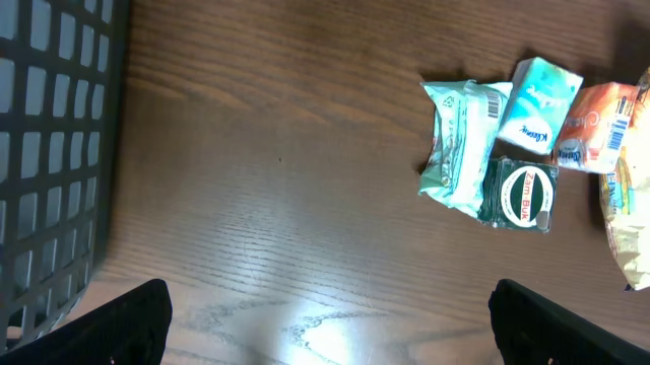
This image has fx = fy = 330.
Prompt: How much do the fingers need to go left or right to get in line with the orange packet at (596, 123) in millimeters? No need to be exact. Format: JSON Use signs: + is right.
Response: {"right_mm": 228}

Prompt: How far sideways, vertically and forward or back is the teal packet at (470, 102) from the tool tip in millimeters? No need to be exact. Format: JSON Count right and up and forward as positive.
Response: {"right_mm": 122, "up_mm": 11, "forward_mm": 209}

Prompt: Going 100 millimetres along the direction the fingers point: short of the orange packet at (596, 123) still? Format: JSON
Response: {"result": true}

